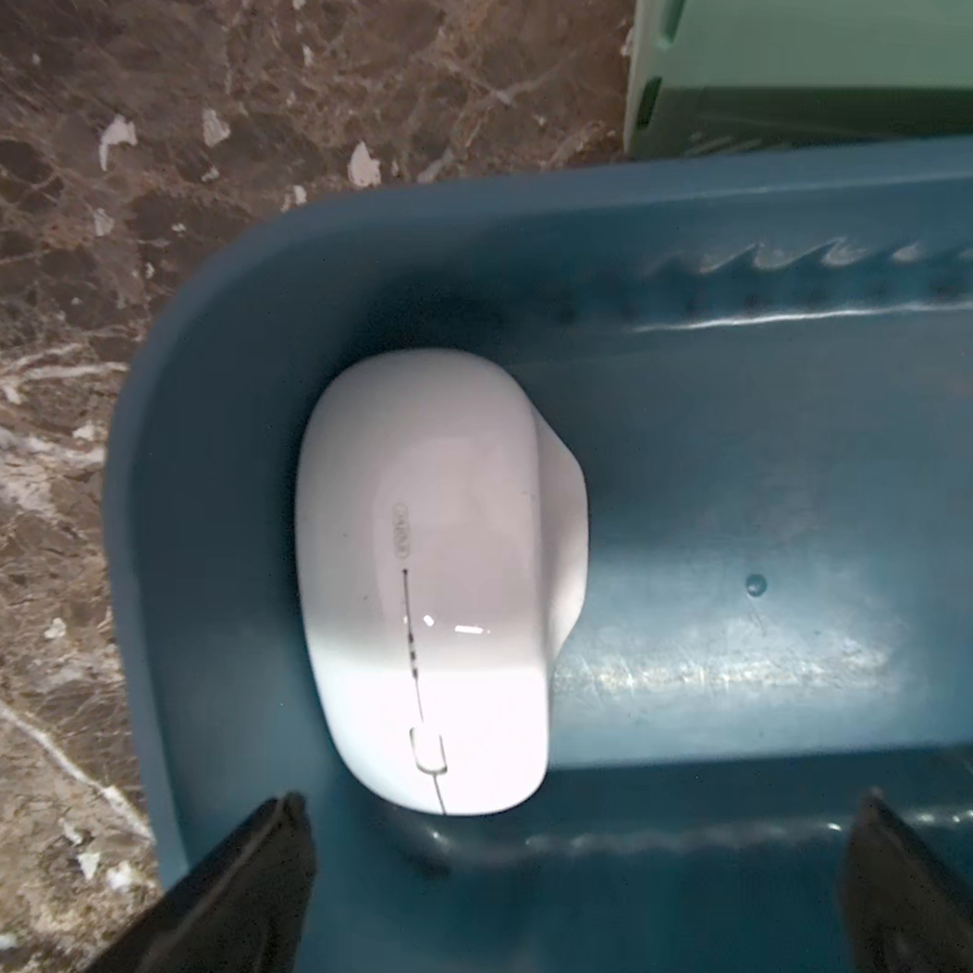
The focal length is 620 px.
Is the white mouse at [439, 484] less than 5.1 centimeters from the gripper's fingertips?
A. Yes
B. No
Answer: B
